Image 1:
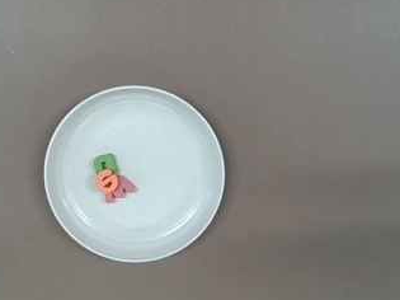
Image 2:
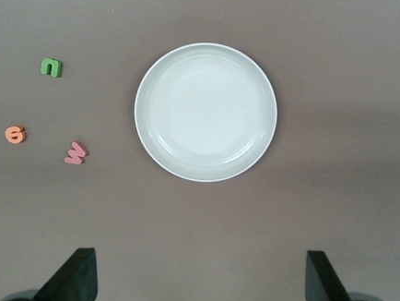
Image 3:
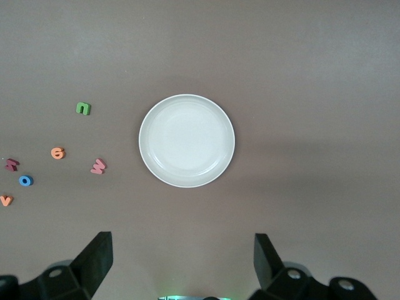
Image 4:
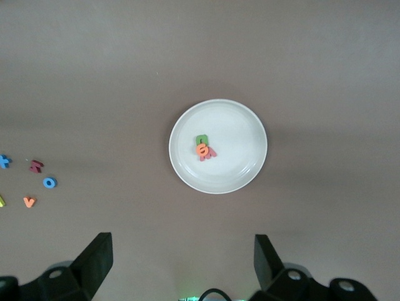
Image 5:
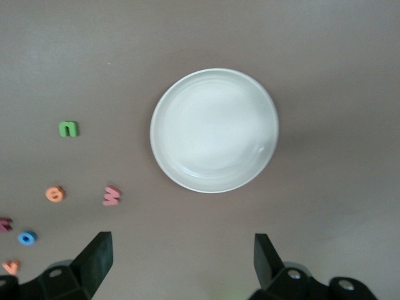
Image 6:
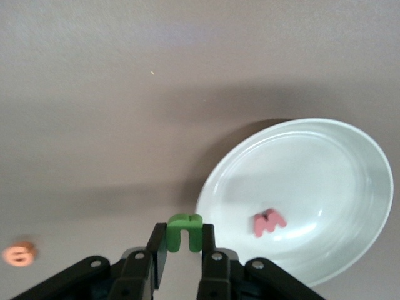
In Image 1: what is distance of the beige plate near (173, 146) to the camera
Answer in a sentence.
Its depth is about 55.4 cm.
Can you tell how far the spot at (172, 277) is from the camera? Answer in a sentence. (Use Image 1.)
Its depth is about 58.4 cm.
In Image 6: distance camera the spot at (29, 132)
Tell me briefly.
Somewhere near 21.4 cm.
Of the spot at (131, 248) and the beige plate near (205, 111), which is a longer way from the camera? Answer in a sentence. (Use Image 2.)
The spot at (131, 248) lies farther out.
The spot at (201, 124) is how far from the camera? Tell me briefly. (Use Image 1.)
53.6 cm or so.
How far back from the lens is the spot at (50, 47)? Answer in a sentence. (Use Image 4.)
The spot at (50, 47) sits about 45.5 cm away.
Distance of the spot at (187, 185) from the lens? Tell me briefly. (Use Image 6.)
24.3 cm, roughly.
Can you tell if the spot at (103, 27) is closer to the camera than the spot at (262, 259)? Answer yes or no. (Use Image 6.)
No.
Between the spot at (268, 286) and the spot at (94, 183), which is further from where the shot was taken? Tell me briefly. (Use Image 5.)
Probably the spot at (94, 183).
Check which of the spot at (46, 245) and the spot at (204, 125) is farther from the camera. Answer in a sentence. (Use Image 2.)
The spot at (46, 245) is the farther one.
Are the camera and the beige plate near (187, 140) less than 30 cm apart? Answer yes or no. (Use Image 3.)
No.
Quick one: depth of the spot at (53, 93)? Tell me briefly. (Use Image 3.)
Somewhere near 49.8 cm.
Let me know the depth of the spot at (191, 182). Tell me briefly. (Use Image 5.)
Depth: 40.6 cm.
